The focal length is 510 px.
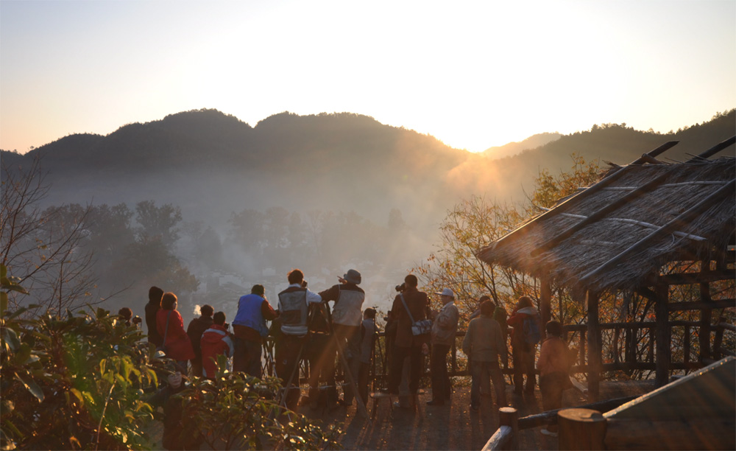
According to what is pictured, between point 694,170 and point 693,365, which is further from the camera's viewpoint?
point 693,365

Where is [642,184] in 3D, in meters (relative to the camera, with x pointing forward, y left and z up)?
(8.07, -4.30, 0.64)

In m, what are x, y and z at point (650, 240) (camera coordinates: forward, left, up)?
(6.06, -3.33, -0.18)

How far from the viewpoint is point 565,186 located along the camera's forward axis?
1569 centimetres

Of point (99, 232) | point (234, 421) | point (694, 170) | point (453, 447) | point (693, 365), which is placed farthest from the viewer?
point (99, 232)

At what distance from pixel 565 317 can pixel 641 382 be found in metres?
4.71

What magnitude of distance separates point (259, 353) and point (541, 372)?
3.86 m

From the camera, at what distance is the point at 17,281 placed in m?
2.64

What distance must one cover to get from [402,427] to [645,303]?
30.2 feet

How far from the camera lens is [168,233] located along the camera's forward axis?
216 ft

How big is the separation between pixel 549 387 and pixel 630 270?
1.86m

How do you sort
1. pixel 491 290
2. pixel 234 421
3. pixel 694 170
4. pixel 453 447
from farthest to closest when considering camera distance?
pixel 491 290, pixel 694 170, pixel 453 447, pixel 234 421

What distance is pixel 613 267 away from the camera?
5.92m

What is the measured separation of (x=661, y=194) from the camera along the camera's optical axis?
24.1 ft

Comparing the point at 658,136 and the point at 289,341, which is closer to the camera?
the point at 289,341

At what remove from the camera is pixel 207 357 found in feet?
22.3

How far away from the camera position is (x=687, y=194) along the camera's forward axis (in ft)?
22.5

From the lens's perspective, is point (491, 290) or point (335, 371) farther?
point (491, 290)

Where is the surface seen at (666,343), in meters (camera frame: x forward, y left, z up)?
(7.42, -4.31, -1.69)

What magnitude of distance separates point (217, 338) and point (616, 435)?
5.68m

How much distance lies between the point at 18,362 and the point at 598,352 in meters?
6.65

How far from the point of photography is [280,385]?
12.3ft

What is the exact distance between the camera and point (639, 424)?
6.72 feet
